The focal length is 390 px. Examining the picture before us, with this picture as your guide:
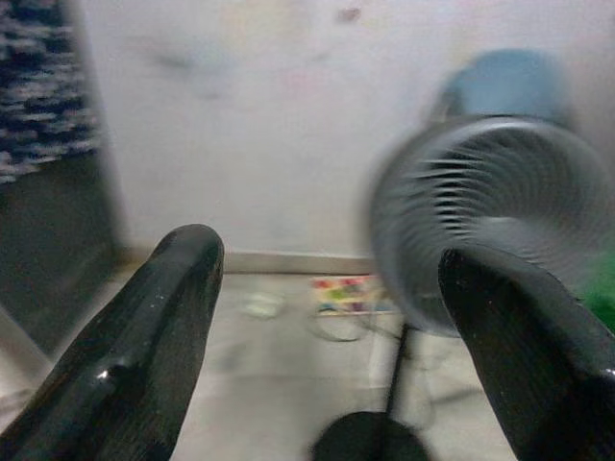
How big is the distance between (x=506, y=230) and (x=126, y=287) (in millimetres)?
434

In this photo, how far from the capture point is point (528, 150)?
0.406 m

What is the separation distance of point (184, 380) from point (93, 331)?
2.1cm

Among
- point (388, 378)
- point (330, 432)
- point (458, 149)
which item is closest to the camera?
point (458, 149)

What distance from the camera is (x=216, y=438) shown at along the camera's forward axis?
889 millimetres

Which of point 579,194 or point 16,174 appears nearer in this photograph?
point 579,194

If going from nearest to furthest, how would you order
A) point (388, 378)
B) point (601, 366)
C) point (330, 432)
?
point (601, 366)
point (388, 378)
point (330, 432)

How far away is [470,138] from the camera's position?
0.393 m

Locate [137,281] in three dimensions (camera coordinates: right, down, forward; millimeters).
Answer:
(-31, 9, 70)

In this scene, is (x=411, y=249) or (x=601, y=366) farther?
(x=411, y=249)

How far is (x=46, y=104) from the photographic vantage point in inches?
34.48

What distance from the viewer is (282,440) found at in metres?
0.898

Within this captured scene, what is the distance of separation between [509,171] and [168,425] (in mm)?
429

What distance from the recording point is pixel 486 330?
80 mm

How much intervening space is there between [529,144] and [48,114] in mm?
969

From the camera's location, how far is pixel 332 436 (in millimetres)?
888

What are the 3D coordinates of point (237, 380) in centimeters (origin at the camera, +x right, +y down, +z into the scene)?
(-19.0, 39.3, 103.0)

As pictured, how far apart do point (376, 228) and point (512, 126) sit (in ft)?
0.567

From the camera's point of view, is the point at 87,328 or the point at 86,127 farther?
the point at 86,127

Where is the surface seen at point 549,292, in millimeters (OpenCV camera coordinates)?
(42, 11, 69)

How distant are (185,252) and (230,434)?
956 mm

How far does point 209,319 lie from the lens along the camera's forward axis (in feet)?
0.299

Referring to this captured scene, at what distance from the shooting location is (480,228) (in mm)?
425
